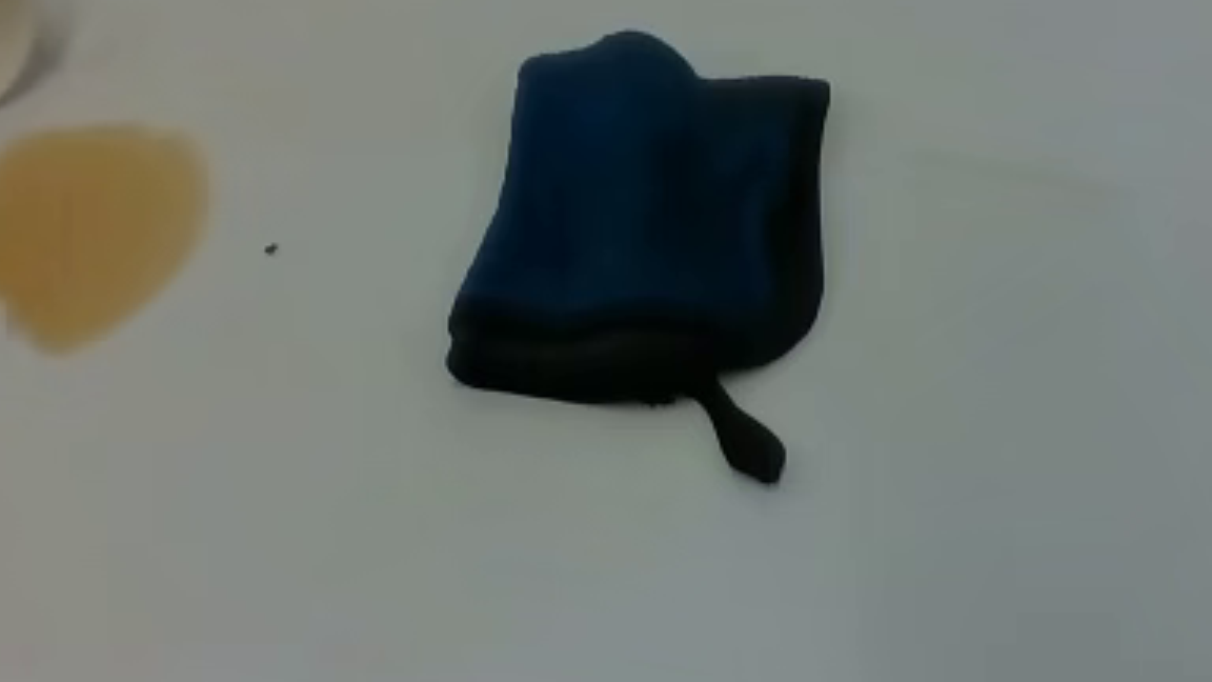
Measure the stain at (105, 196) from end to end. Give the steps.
Real size ≈ 7.6 cm
Opposite edges: (1, 301), (169, 133)
Size in the image = √((169 - 1)² + (301 - 133)²) = 238 px
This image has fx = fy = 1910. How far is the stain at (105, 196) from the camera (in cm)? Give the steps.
Distance from the camera = focal length × real size / size in the image = 1910 × 7.6 / 238 = 61.0 cm
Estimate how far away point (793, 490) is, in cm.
53.0
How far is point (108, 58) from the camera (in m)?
0.645
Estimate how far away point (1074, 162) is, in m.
0.584
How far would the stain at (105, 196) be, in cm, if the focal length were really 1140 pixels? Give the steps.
Distance from the camera = focal length × real size / size in the image = 1140 × 7.6 / 238 = 36.4 cm
